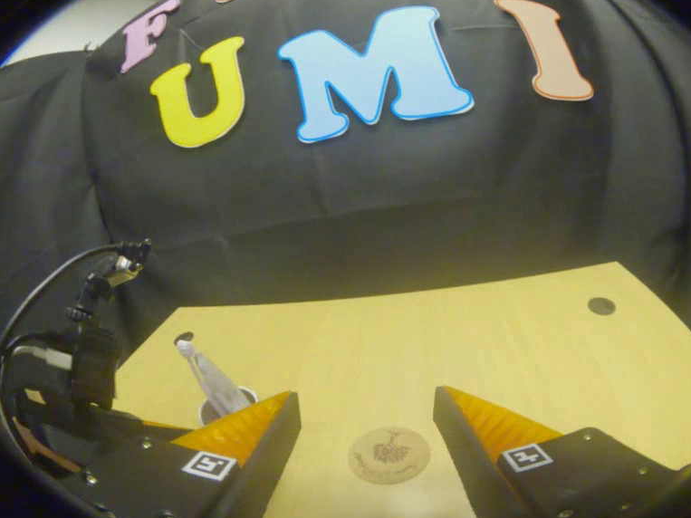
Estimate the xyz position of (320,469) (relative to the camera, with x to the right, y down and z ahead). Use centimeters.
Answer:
(-3.2, 25.7, 23.6)

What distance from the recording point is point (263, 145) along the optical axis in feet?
1.924

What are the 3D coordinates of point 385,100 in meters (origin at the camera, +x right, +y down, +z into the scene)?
(0.072, -0.348, 0.484)

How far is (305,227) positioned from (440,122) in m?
0.384

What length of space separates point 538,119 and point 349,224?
0.469 metres

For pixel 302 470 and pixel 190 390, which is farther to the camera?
pixel 190 390

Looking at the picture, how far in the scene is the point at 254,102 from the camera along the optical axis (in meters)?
0.545

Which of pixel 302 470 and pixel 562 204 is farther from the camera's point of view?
pixel 562 204

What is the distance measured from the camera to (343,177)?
57.7cm

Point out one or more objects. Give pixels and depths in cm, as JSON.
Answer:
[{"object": "cup", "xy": [206, 410], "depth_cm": 24.5}, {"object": "coaster", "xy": [388, 455], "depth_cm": 24.3}]

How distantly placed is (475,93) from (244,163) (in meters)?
0.521

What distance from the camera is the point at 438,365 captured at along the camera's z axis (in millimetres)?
360

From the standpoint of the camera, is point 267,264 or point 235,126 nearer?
point 235,126

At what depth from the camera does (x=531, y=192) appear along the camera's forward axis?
0.473m

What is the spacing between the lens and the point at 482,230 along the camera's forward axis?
1.774 feet

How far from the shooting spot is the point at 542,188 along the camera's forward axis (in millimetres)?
463

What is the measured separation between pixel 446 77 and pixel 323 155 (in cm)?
30.9

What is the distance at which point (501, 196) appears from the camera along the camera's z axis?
497 millimetres
